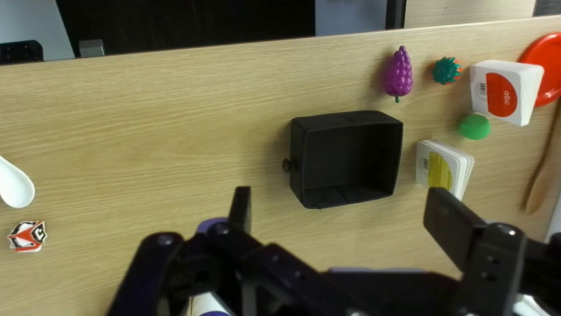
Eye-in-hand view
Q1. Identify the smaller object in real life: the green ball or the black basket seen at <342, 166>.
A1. The green ball.

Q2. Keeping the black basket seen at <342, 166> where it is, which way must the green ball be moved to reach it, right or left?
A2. Left.

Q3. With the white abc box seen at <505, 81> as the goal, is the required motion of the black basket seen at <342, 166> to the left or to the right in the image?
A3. Right.

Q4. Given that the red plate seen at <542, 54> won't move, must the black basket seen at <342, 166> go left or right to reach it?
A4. Right.

